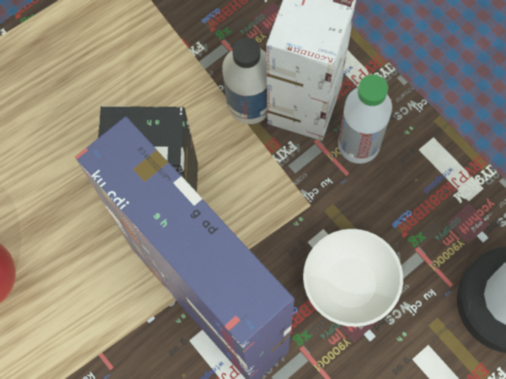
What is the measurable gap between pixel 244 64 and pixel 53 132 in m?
0.272

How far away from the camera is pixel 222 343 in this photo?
0.851 m

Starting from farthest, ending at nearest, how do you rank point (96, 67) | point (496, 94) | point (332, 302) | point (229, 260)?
point (496, 94)
point (96, 67)
point (332, 302)
point (229, 260)

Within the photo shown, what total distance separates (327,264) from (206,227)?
1.073 ft

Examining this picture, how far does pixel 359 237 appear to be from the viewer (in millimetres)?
989

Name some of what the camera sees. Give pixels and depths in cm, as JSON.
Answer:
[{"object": "bowl", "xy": [353, 277], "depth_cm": 99.8}, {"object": "bottle", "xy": [246, 81], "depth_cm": 96.3}]

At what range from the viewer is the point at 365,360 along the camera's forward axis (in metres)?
0.973

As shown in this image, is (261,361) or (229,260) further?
(261,361)

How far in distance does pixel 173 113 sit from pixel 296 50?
0.137 meters

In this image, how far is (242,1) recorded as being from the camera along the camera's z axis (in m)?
1.115

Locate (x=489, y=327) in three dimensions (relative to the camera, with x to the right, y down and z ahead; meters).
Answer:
(0.253, 0.148, 0.946)

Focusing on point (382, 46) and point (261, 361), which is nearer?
point (261, 361)

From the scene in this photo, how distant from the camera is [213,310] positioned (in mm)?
680

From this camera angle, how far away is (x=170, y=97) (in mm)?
1076

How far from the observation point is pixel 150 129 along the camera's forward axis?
0.881 meters

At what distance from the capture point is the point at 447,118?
5.643 feet

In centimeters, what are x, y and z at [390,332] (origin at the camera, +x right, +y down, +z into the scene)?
(15.3, 15.8, 98.2)

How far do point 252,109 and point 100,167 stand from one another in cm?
33.5
